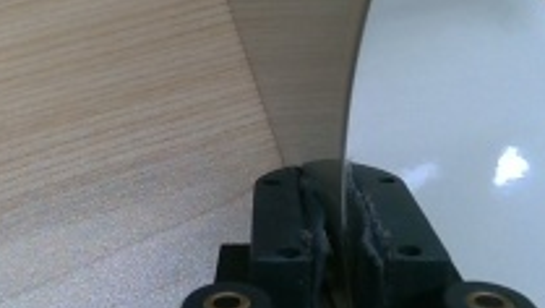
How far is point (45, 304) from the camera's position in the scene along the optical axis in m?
0.104

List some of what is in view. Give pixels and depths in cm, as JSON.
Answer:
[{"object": "flat foot plate", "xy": [509, 160], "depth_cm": 12.8}]

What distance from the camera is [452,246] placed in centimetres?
11.0

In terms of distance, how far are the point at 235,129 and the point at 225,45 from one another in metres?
0.027

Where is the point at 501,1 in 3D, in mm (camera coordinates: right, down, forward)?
(64, -42, 159)

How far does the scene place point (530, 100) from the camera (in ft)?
0.455

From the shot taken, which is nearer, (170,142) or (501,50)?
(170,142)

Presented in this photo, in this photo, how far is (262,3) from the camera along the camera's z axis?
0.340ft

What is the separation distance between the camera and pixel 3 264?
10.8cm

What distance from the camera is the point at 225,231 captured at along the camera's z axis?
0.115 m

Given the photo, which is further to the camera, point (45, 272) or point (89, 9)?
point (89, 9)

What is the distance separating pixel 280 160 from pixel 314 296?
0.165ft

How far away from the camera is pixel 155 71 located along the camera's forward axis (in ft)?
0.454

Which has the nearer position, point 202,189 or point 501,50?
point 202,189

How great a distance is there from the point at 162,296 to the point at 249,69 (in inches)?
2.39

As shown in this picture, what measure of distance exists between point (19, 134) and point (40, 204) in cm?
1.9

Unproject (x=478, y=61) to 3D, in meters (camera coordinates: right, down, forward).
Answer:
(0.052, -0.023, 0.145)

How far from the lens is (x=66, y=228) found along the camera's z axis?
0.113m
